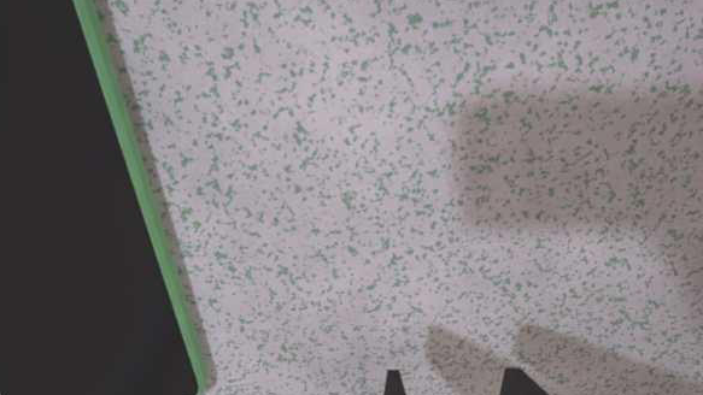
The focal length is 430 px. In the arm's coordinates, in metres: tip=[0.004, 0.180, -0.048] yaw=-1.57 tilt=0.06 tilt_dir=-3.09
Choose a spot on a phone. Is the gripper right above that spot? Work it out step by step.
Phone: pixel (45, 184)
Going straight down, the gripper lands at: (418, 304)
Error right in the picture ≈ -0.115 m
Error up in the picture ≈ 0.052 m
Picture right, in the arm's axes = (cos(yaw), sin(yaw)) = (cos(-1.57), sin(-1.57)) = (0.001, -1.000)
Picture up, in the arm's axes = (-sin(yaw), cos(yaw)) = (1.000, 0.001)
Move = error right * picture right + error up * picture up = -0.115 * (0.001, -1.000) + 0.052 * (1.000, 0.001) = (0.052, 0.115) m
Goal = tip + move = (0.004, 0.180) + (0.052, 0.115) = (0.056, 0.295) m
Distance to move = sqrt(0.052^2 + 0.115^2) = 0.126 m
Lined up (within 0.02 m)? 0.126 >= 0.02, so no
